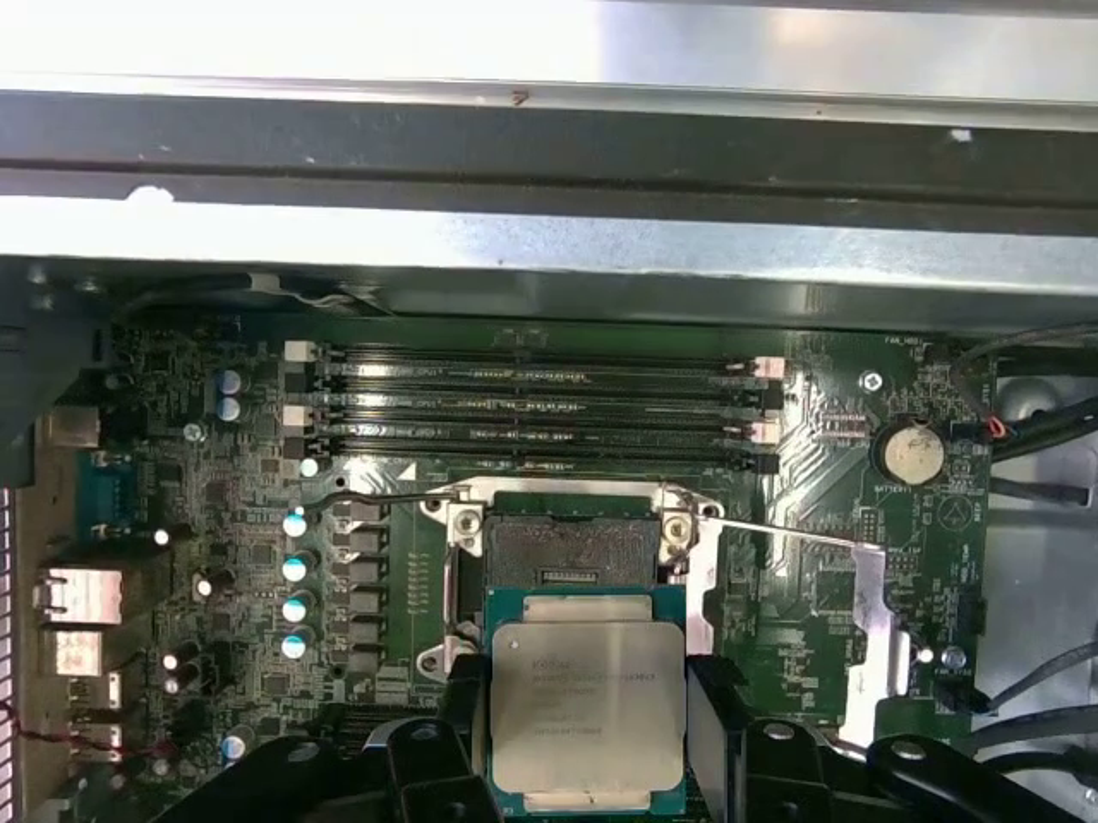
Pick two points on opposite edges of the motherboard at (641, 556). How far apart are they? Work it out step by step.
Real span ~ 30.4 cm
Edge pixels: (49, 569), (982, 549)
Span in pixels = sqrt((982 - 49)**2 + (569 - 549)**2) = 933 px
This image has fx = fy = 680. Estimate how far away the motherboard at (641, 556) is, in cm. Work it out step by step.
Depth = focal length * real span / span in pixels = 680 * 30.4 / 933 = 22.2 cm
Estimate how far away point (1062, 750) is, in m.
0.249
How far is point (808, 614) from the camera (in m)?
0.235
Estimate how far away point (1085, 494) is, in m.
0.245
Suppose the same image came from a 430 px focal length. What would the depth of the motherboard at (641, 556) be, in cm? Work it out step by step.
Depth = focal length * real span / span in pixels = 430 * 30.4 / 933 = 14.0 cm
